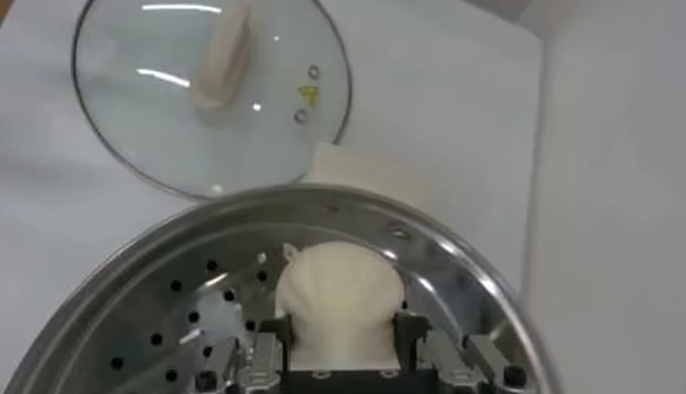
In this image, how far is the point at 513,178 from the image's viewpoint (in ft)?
1.920

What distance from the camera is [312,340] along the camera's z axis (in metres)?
0.226

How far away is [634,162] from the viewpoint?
0.477 meters

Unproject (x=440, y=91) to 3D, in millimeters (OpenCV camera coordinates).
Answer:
(118, -128, 585)

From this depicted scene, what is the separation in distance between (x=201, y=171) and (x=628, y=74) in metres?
0.466

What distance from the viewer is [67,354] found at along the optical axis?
245 millimetres

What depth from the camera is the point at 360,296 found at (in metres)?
0.231

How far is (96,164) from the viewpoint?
0.431m

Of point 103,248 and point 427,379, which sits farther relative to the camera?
point 103,248

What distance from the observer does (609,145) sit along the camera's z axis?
51.4 cm

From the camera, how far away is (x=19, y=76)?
1.417 feet

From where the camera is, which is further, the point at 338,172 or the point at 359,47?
the point at 359,47

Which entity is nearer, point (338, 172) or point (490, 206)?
point (338, 172)

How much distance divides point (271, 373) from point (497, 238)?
0.451 metres

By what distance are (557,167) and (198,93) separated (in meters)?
0.424

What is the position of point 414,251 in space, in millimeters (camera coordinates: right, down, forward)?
(45, 34, 297)

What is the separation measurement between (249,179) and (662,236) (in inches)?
15.06

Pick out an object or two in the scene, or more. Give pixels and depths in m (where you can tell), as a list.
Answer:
- steamed baozi [338, 297]: 0.231 m
- glass lid [148, 34]
- steamer [476, 283]: 0.276 m
